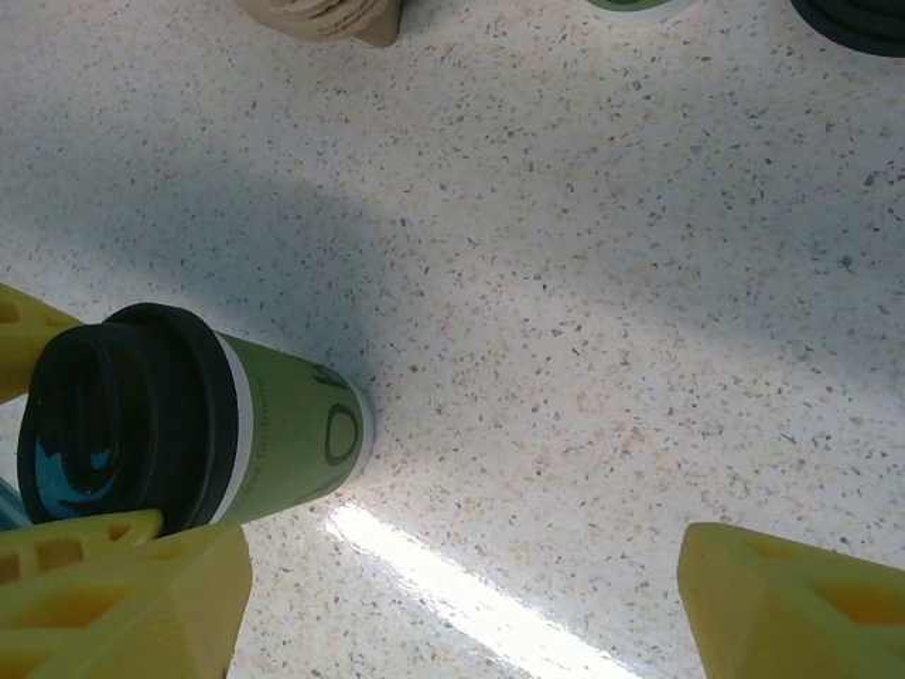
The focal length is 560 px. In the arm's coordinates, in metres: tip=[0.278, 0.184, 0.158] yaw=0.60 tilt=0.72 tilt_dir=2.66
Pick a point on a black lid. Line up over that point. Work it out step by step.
Black lid: at (130, 409)
Spot straight below the gripper: (599, 481)
Gap right in the image ~ -0.119 m
Gap up in the image ~ 0.027 m
Image right, in the arm's axes = (cos(yaw), sin(yaw)) = (cos(0.60), sin(0.60)) = (0.825, 0.565)
Image up, in the arm's axes = (-sin(yaw), cos(yaw)) = (-0.565, 0.825)
Move = gap right * image right + gap up * image up = -0.119 * (0.825, 0.565) + 0.027 * (-0.565, 0.825) = (-0.113, -0.045) m
Target = tip + move = (0.278, 0.184) + (-0.113, -0.045) = (0.165, 0.139) m
Length of the move = sqrt((-0.113)**2 + (-0.045)**2) = 0.122 m
Lined up to begin with (within 0.02 m)? 0.122 >= 0.02, so no
